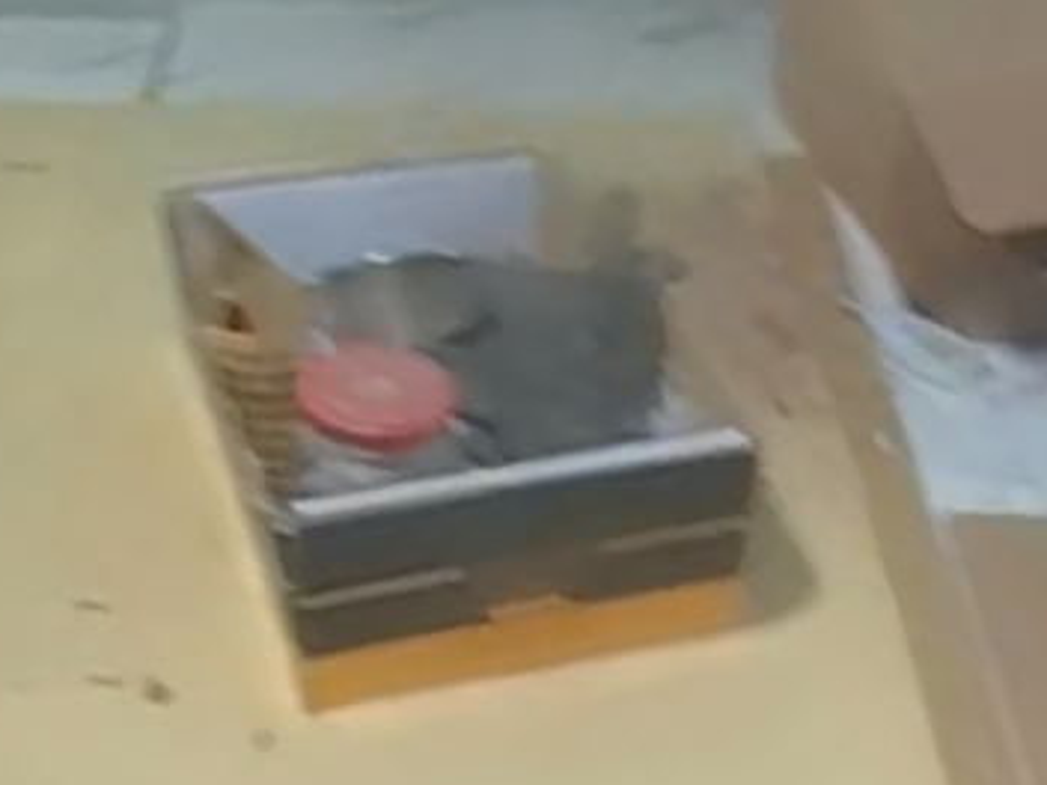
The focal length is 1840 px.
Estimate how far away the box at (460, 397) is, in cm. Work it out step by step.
Opposite edges: (423, 163), (527, 673)
Real size ≈ 24.9 cm
Apparent size = √((527 - 423)² + (673 - 163)²) = 520 px
Depth = focal length · real size / apparent size = 1840 · 24.9 / 520 = 88.1 cm
